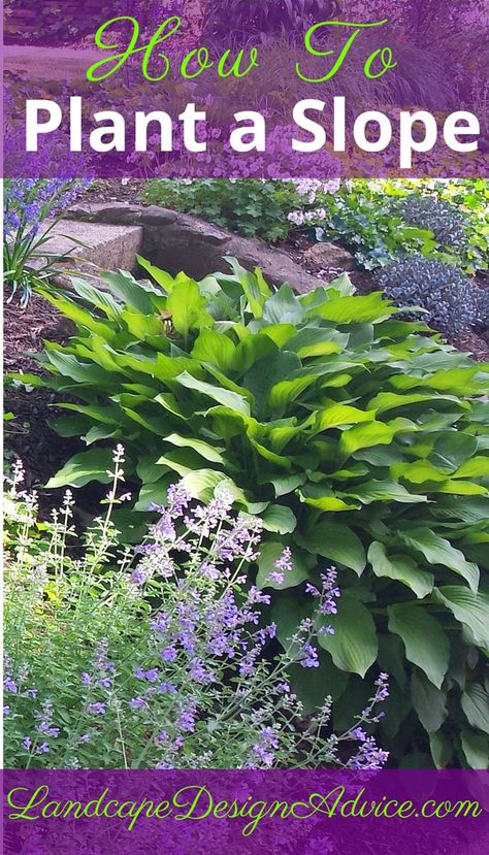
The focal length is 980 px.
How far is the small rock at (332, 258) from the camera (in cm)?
595.3
